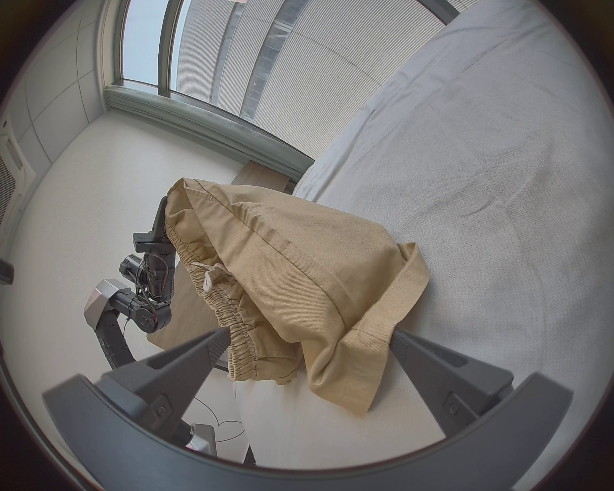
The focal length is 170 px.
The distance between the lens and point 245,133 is 105cm.
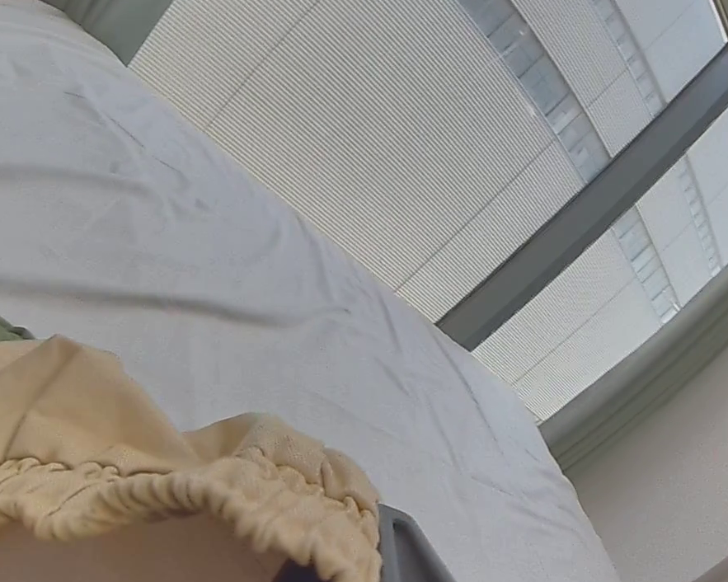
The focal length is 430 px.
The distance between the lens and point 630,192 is 129cm.
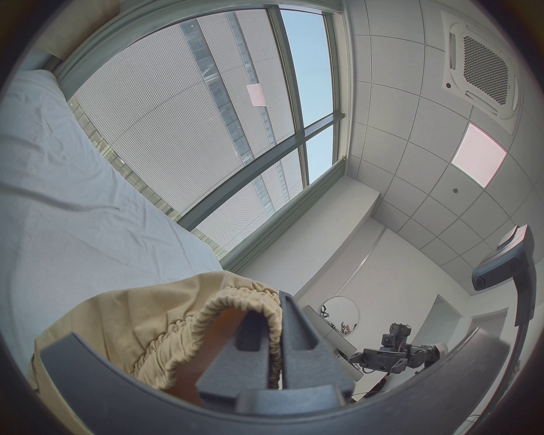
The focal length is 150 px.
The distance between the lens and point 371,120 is 153cm.
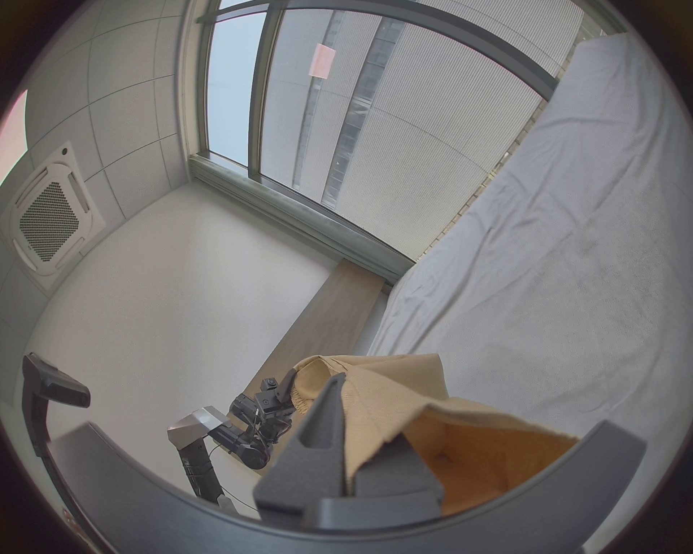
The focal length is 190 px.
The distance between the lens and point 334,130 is 102cm.
